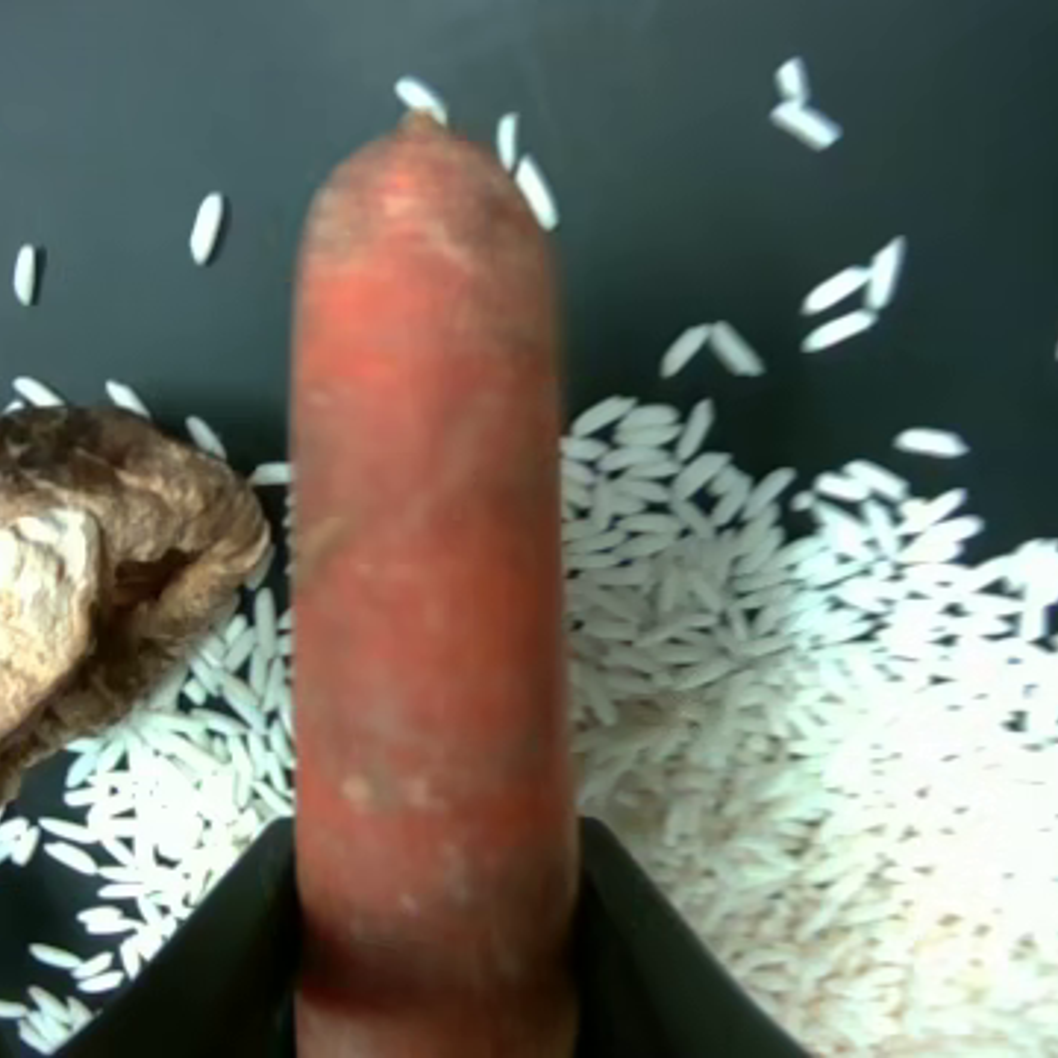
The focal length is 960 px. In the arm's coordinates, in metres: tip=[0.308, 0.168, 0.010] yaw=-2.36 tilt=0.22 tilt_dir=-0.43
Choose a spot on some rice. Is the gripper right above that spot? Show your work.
Rice: at (886, 794)
Going straight down, the gripper lands at: (437, 869)
Offset right in the picture ≈ 0.050 m
Offset up in the picture ≈ 0.001 m
Picture right, in the arm's axes = (cos(yaw), sin(yaw)) = (cos(-2.36), sin(-2.36)) = (-0.710, -0.704)
Picture up, in the arm's axes = (-sin(yaw), cos(yaw)) = (0.704, -0.710)
Move = offset right · picture right + offset up · picture up = 0.050 · (-0.710, -0.704) + 0.001 · (0.704, -0.710) = (-0.035, -0.036) m
Goal = tip + move = (0.308, 0.168) + (-0.035, -0.036) = (0.273, 0.132) m
Length of the move = √((-0.035)² + (-0.036)²) = 0.050 m
Lined up (within 0.02 m)? 0.050 ≥ 0.02, so no
